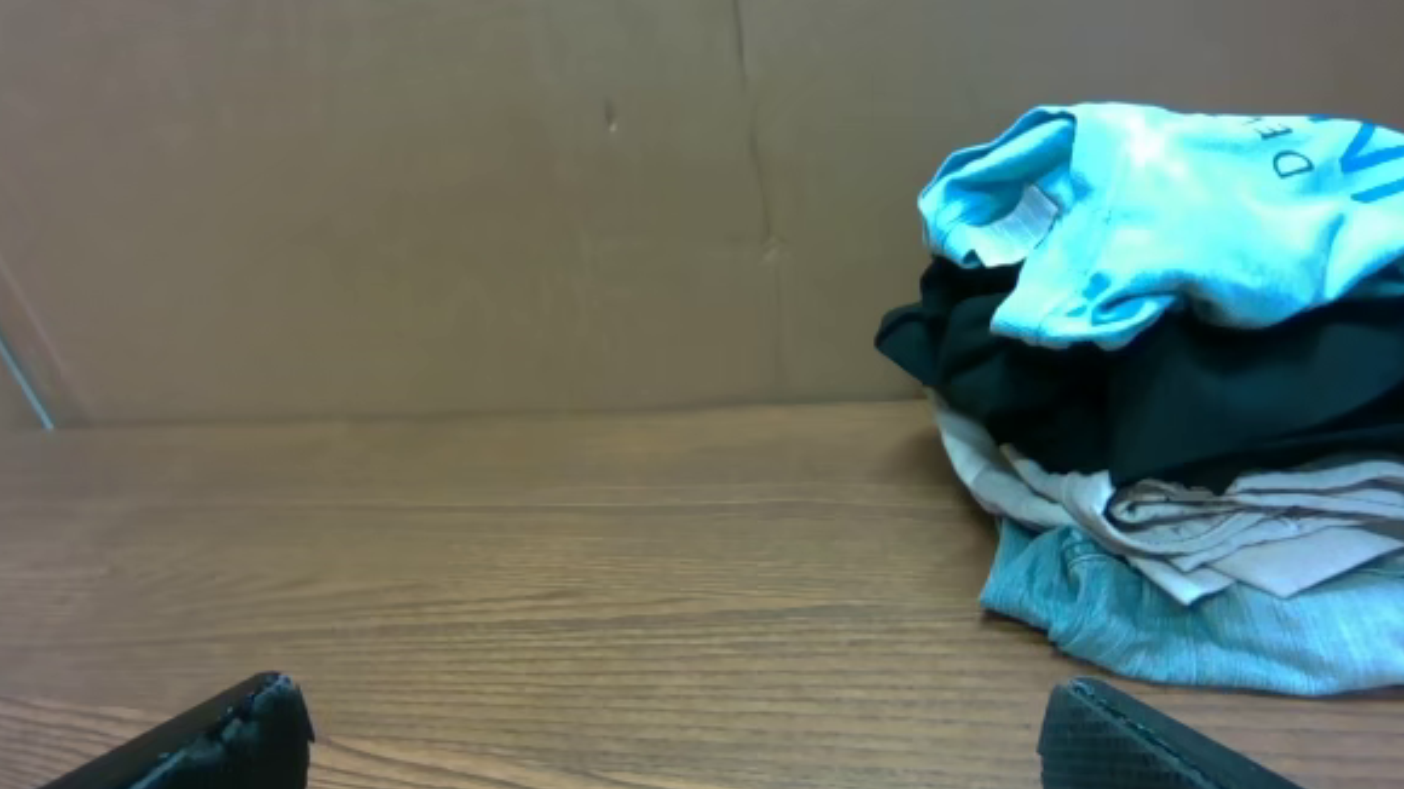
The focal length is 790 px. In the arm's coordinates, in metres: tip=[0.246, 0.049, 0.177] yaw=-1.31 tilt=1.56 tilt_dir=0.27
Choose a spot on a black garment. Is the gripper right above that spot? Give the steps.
Black garment: at (1216, 400)
Going straight down, the gripper lands: below the image
Offset right in the image ≈ 0.192 m
Offset up in the image ≈ 0.198 m
Image right, in the arm's axes = (cos(yaw), sin(yaw)) = (cos(-1.31), sin(-1.31)) = (0.258, -0.966)
Image up, in the arm's axes = (-sin(yaw), cos(yaw)) = (0.966, 0.258)
Move = offset right × image right + offset up × image up = 0.192 × (0.258, -0.966) + 0.198 × (0.966, 0.258) = (0.241, -0.134) m
New position = tip + move = (0.246, 0.049) + (0.241, -0.134) = (0.487, -0.085) m
Length of the move = √(0.241² + (-0.134)²) = 0.276 m
Lined up (within 0.02 m)? 0.276 ≥ 0.02, so no
